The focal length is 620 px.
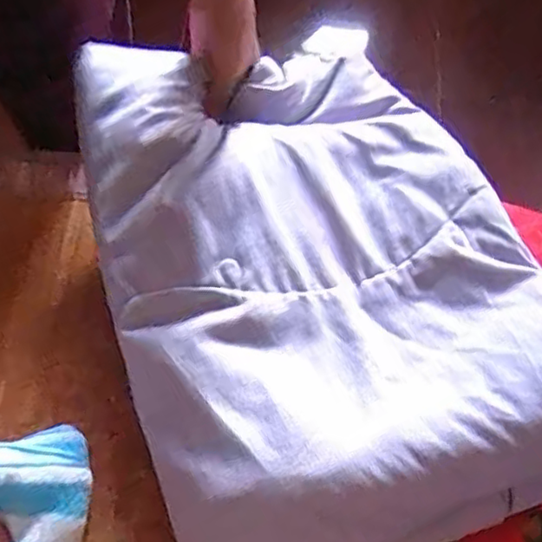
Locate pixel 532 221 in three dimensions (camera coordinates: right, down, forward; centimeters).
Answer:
(27.3, -5.1, 63.8)

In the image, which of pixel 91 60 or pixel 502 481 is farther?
pixel 91 60

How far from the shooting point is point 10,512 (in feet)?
1.463

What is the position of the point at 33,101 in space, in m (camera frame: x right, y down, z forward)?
(-0.252, -0.178, 0.694)

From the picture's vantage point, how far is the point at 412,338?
461 mm

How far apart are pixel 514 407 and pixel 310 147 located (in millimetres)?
274

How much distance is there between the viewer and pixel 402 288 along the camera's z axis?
0.488 m

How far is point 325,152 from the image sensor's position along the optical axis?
0.543m

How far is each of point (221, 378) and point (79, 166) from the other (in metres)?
0.309

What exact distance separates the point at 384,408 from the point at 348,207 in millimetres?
177

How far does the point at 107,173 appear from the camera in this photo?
20.90 inches

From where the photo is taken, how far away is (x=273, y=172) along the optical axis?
1.718 feet

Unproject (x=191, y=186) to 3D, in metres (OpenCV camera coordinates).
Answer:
(-0.063, -0.067, 0.507)

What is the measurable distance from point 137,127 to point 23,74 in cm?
23.1

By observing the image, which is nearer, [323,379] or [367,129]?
[323,379]

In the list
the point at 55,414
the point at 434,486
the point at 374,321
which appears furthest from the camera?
the point at 55,414

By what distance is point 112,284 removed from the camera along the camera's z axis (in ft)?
1.668

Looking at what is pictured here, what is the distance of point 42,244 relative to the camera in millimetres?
610

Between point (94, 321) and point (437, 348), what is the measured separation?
311 millimetres

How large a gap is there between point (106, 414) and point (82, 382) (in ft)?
0.118

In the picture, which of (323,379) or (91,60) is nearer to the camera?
(323,379)

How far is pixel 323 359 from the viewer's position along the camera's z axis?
451 mm

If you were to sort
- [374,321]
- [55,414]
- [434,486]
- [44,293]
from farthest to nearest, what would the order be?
1. [44,293]
2. [55,414]
3. [374,321]
4. [434,486]
